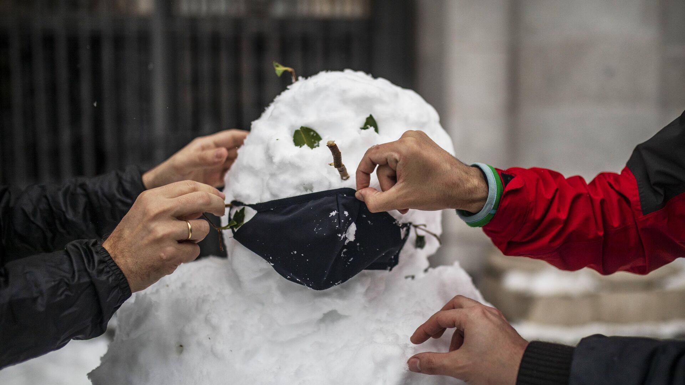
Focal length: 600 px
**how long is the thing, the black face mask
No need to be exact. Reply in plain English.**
That's around 19cm.

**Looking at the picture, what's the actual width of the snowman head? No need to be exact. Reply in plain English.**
Close to 25cm.

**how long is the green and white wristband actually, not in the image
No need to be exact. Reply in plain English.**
I'd say 7cm.

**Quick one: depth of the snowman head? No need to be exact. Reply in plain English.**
66cm or so.

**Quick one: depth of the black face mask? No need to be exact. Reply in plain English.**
Maybe 64cm.

